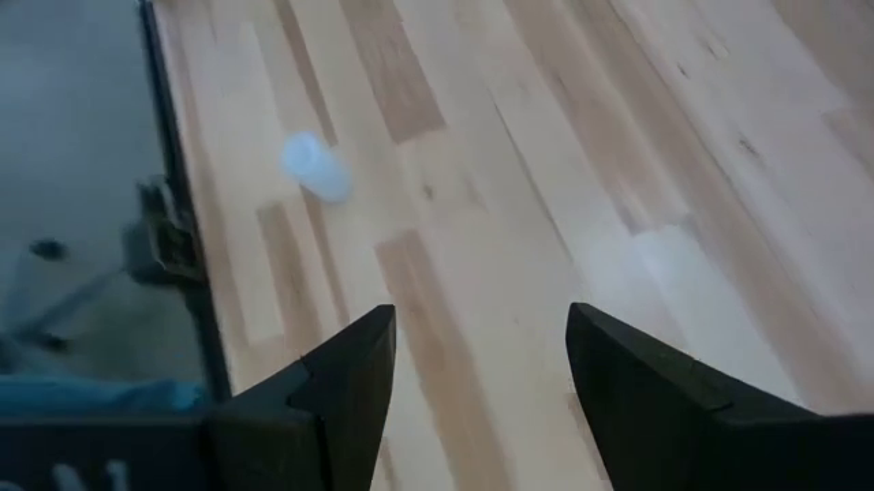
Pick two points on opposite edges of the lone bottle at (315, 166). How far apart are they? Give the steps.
Physical size ≈ 6.7 cm
Endpoints: (285, 140), (349, 196)
Size in the image = √((349 − 285)² + (196 − 140)²) = 85 px
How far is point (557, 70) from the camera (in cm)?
35.6
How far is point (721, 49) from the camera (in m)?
0.332
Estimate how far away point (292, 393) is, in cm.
6.3
